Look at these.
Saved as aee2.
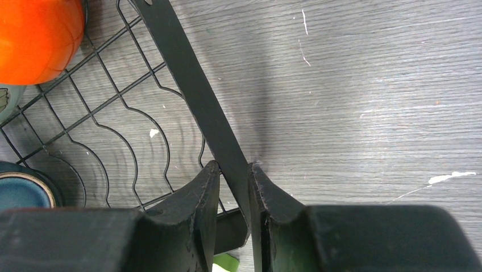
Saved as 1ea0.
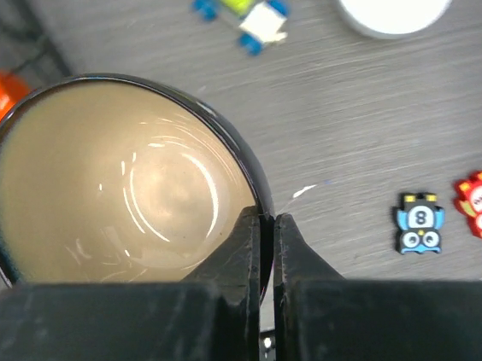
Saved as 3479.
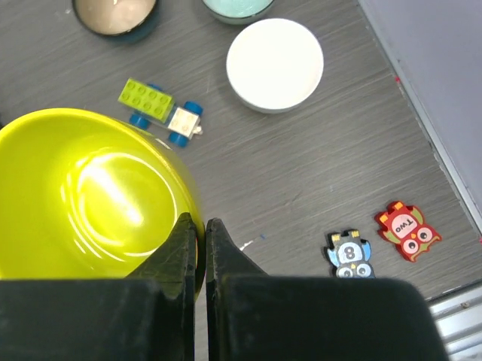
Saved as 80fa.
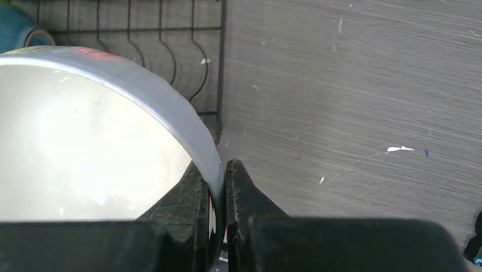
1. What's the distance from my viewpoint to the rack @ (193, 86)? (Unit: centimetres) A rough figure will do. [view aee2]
14
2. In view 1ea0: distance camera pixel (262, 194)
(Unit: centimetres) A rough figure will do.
14
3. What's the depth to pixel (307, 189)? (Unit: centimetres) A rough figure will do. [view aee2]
20
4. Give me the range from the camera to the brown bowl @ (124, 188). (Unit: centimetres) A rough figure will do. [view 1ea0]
18
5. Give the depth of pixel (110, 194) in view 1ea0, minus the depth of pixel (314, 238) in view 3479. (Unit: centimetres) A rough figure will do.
-27
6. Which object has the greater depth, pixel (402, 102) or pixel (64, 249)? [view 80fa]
pixel (402, 102)
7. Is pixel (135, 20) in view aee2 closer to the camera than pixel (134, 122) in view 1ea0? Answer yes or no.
No.
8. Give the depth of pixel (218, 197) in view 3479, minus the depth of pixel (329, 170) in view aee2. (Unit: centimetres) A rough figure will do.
26
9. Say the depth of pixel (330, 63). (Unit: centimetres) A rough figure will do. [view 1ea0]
42
